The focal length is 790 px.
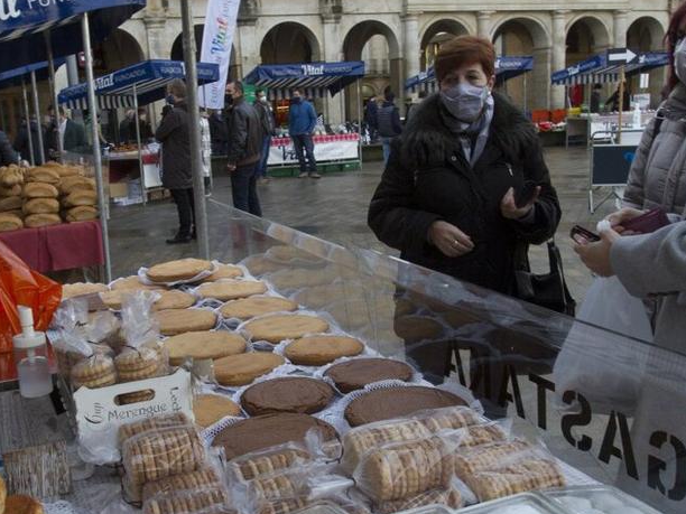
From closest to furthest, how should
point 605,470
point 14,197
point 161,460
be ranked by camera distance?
point 161,460, point 605,470, point 14,197

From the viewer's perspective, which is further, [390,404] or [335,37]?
[335,37]

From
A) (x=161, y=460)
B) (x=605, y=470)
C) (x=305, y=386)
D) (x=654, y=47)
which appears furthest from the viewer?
(x=654, y=47)

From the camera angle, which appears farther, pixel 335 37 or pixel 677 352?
pixel 335 37

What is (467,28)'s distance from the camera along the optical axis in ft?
108

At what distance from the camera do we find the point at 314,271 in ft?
11.7

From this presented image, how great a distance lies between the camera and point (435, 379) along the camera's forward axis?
106 inches

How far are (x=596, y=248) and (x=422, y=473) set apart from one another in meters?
0.79

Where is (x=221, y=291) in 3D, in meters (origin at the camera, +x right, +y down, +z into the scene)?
(-0.57, 0.16, 3.65)

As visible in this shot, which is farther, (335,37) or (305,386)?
(335,37)

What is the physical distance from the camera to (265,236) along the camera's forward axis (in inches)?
159

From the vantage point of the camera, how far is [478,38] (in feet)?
11.0

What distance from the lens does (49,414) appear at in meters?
2.02

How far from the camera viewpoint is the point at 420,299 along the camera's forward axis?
110 inches

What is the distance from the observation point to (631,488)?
1.90m

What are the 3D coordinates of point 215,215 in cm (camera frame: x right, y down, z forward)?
(-78, -25, 477)

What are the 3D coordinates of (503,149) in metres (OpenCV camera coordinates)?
(0.64, -0.43, 3.23)

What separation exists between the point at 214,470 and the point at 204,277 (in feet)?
7.57

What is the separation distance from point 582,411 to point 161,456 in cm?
109

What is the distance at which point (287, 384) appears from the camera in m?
2.42

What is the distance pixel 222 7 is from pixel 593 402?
25.4ft

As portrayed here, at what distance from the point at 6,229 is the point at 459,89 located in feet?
14.7

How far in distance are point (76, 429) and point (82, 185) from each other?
536 centimetres
